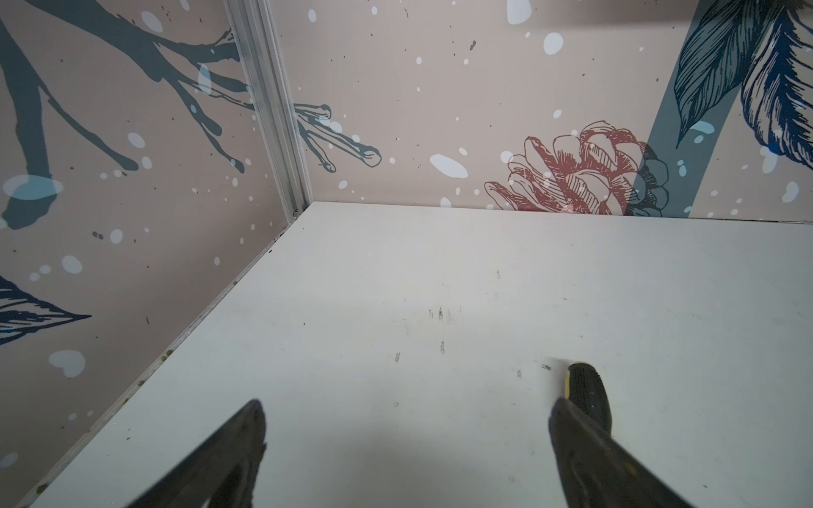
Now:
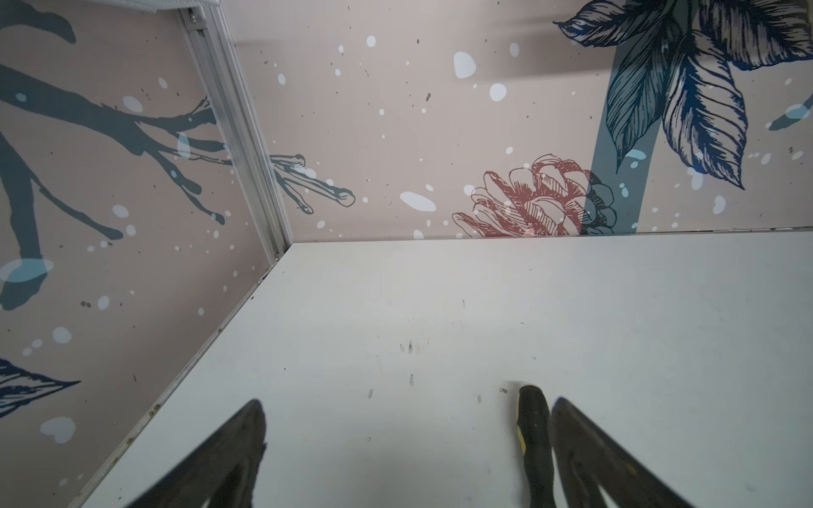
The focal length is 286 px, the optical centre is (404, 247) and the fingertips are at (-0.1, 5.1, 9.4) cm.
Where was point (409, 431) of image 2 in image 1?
[440, 400]
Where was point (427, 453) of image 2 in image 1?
[461, 425]
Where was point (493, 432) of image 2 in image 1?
[536, 409]
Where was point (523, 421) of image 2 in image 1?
[577, 401]
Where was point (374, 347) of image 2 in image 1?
[401, 310]
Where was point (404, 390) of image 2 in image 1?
[434, 356]
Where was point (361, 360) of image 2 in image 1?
[386, 322]
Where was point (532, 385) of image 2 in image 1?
[584, 363]
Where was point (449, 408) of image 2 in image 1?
[486, 380]
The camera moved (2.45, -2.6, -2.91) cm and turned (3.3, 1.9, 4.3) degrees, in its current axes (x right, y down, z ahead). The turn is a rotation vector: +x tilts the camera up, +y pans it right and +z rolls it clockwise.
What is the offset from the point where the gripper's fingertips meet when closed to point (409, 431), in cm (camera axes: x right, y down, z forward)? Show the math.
Same point in image 1: (440, 400)
Lens distortion: small
Without the rotation = (440, 400) rotated by (-3.3, -1.9, -4.3) degrees = (444, 418)
Parallax in x = 444 - 409 = 35 px
Pixels from centre = 444 - 404 = 40 px
Depth = (focal length * move right - pixels from centre * move ahead) / parallax = (286 * 2.45 - 40 * (-2.91)) / 35 = (700.7 - (-116.4)) / 35 = 817.1 / 35 = 23.3 cm
Right of the camera: about 0.4 cm
Down from the camera: about 14.0 cm
From the fingertips = (right, down, depth) - fingertips = (0.4, 14.0, 23.3) - (-0.1, 5.1, 9.4) = (0.5, 8.9, 13.9) cm
Would closing now pinch that exact spot? no
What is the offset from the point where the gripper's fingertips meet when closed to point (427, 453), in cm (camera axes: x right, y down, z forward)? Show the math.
Same point in image 1: (461, 425)
Lens distortion: small
Without the rotation = (461, 425) rotated by (-3.3, -1.9, -4.3) degrees = (467, 443)
Parallax in x = 467 - 427 = 40 px
Pixels from centre = 467 - 404 = 63 px
Depth = (focal length * move right - pixels from centre * move ahead) / parallax = (286 * 2.45 - 63 * (-2.91)) / 40 = (700.7 - (-183.33)) / 40 = 884.03 / 40 = 22.1 cm
Right of the camera: about 1.8 cm
Down from the camera: about 14.9 cm
From the fingertips = (right, down, depth) - fingertips = (1.8, 14.9, 22.1) - (-0.1, 5.1, 9.4) = (1.9, 9.8, 12.7) cm
Would closing now pinch that exact spot? no
